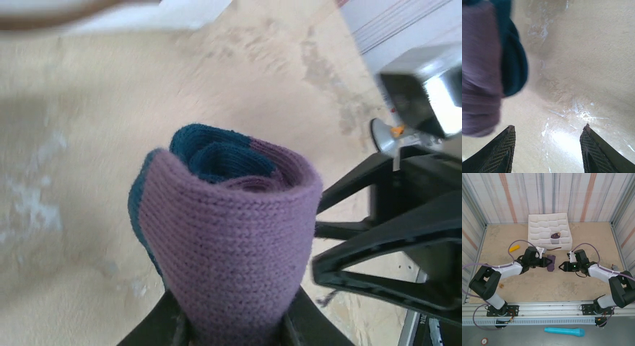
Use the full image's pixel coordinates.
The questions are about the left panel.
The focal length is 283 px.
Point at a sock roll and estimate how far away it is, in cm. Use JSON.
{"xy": [232, 238], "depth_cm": 5.6}
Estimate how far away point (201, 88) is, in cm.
24.3
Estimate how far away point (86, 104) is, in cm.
17.6
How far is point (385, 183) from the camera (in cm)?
17.8
